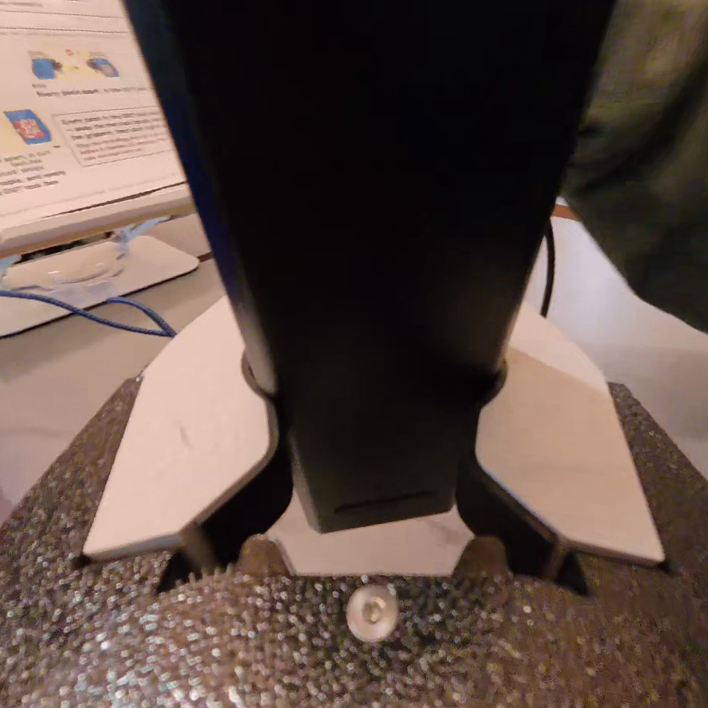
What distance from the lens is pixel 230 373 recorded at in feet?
0.30

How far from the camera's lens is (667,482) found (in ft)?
0.22

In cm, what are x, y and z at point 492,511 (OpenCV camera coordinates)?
(2.3, 2.6, 7.1)

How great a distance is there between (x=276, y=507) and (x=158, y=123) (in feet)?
1.58

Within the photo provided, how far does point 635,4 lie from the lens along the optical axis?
17.1 cm

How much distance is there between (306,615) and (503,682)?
0.87 inches

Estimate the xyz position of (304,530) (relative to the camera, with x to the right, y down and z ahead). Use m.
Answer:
(-0.026, 0.096, 0.246)

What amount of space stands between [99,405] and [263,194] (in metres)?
0.34

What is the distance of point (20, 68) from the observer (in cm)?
35.3

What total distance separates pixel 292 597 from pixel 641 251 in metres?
0.25

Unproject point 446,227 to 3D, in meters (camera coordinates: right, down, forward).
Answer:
(0.014, -0.019, 0.059)

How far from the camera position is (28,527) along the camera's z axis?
6.6cm

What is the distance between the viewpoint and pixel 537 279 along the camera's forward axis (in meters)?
0.49

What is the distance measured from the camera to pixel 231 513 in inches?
2.70

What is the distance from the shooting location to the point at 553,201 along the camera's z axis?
5.8 cm

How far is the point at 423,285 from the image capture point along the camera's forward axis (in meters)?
0.07
